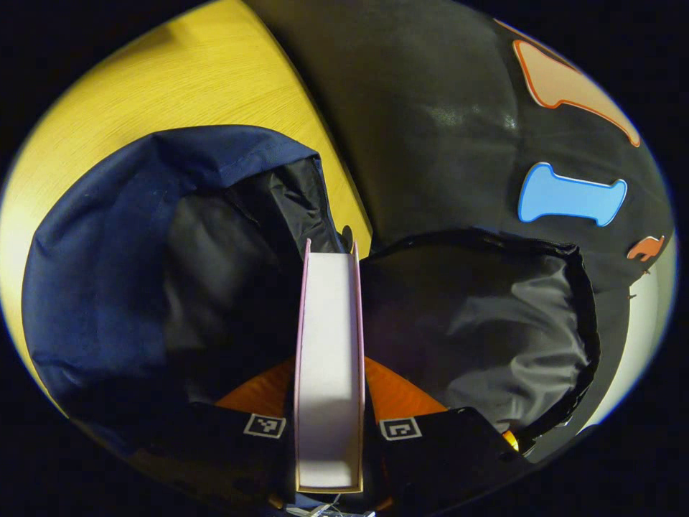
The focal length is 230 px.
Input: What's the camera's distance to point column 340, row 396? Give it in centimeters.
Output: 9.0 centimeters
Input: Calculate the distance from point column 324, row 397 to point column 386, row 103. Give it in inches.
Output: 14.8 inches
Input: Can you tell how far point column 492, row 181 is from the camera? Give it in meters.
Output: 0.316 meters
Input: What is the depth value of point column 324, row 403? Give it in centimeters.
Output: 8.7 centimeters
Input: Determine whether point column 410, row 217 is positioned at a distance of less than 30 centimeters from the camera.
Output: no
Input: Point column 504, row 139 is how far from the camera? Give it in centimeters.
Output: 23.4 centimeters
